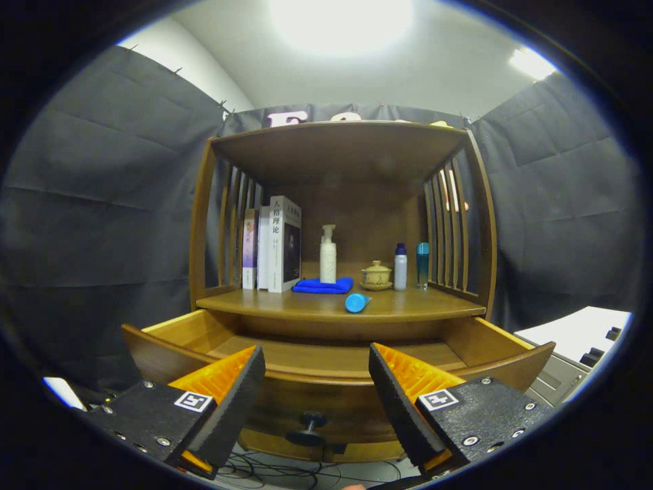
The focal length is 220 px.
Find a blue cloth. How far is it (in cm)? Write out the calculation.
Location: (310, 284)
Endpoints: (294, 285), (352, 285)
Size in pixels = 352 - 294 = 58 px
Real size ~ 14.3 cm
Depth = focal length * real size / size in pixels = 220 * 14.3 / 58 = 54.2 cm
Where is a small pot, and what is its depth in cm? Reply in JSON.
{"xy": [377, 273], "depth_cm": 53.4}
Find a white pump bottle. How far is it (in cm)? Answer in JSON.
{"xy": [328, 247], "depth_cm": 58.2}
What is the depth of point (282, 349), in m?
0.407
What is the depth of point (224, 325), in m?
0.426
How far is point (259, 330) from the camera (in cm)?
48.4
